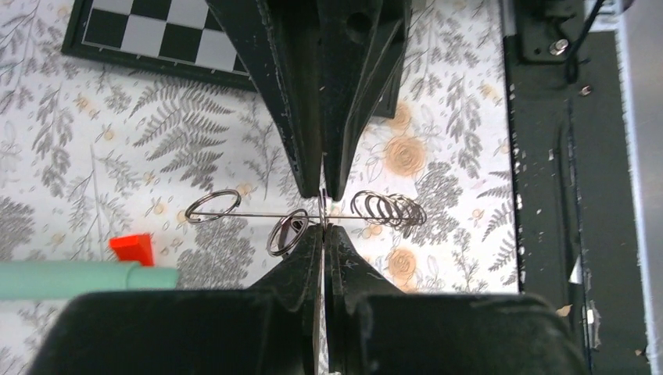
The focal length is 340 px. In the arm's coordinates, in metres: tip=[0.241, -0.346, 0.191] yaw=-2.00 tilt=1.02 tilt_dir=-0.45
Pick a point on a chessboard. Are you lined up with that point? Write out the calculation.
Chessboard: at (152, 35)
Going straight down, the gripper lands at: (324, 237)
Error right in the image ≈ -0.164 m
Error up in the image ≈ 0.189 m
Image right, in the arm's axes = (cos(yaw), sin(yaw)) = (cos(-2.00), sin(-2.00)) = (-0.416, -0.909)
Image up, in the arm's axes = (-sin(yaw), cos(yaw)) = (0.909, -0.416)
Move = error right × image right + error up × image up = -0.164 × (-0.416, -0.909) + 0.189 × (0.909, -0.416) = (0.240, 0.070) m
Goal = tip + move = (0.241, -0.346) + (0.240, 0.070) = (0.481, -0.276) m
Length of the move = √(0.240² + 0.070²) = 0.250 m
Lined up (within 0.02 m)? 0.250 ≥ 0.02, so no
